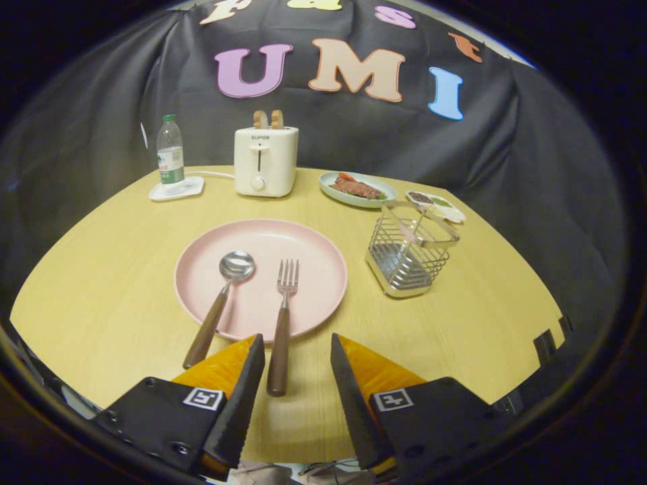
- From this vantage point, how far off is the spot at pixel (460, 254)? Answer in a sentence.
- The range from the camera to the spot at pixel (460, 254) is 37.6 cm.
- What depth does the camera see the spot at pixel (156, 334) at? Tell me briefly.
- The spot at pixel (156, 334) sits 15.7 cm from the camera.
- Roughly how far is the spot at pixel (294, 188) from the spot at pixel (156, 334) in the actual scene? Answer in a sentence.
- The spot at pixel (294, 188) and the spot at pixel (156, 334) sit about 45.8 cm from each other.
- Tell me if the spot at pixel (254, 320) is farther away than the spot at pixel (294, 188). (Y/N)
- N
